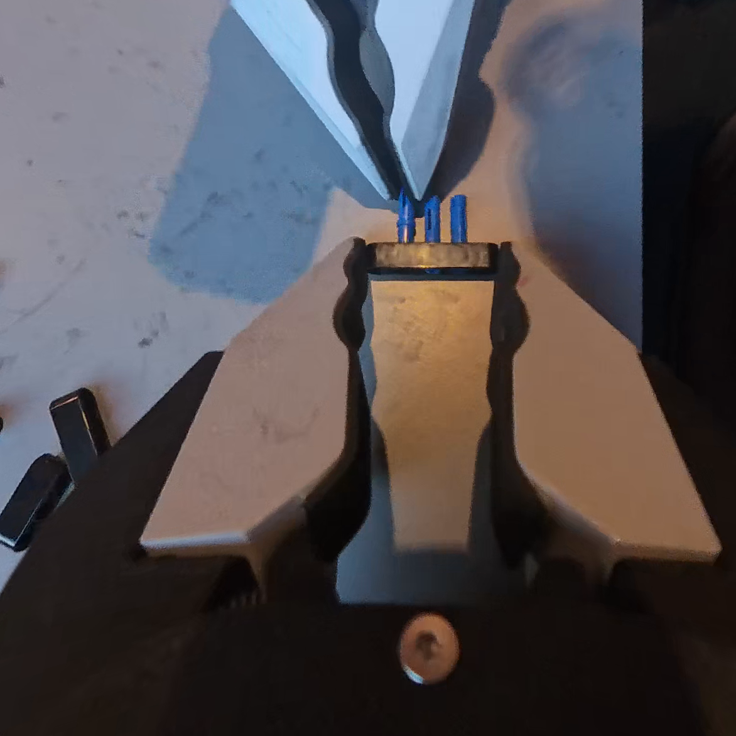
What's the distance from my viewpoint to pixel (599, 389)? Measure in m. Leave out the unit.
0.082
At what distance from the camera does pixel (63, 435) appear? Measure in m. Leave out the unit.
0.151
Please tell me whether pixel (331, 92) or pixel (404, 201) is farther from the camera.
pixel (404, 201)
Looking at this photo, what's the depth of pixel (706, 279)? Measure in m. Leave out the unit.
0.202
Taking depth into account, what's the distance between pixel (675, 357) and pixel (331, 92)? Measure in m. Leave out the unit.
0.189
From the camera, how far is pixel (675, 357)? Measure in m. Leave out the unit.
0.215
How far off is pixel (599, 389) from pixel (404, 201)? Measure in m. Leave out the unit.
0.090
